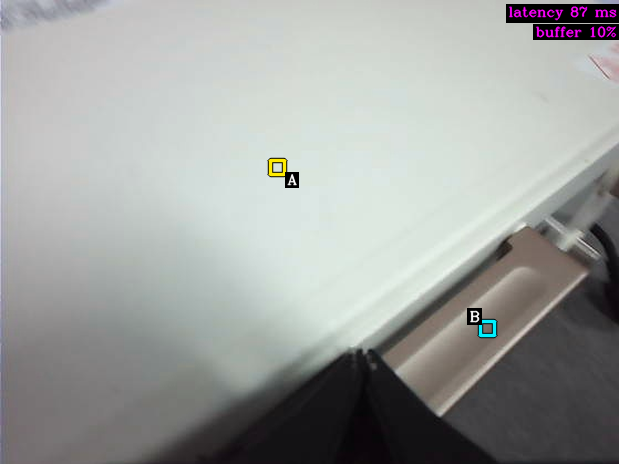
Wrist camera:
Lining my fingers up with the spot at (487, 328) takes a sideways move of 3.7 centimeters right.
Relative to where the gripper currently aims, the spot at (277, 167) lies 3.0 centimeters left and 4.3 centimeters up.
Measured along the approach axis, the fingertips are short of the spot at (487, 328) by 3.1 centimeters.
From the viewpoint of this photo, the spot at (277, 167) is 16.8 centimeters away.
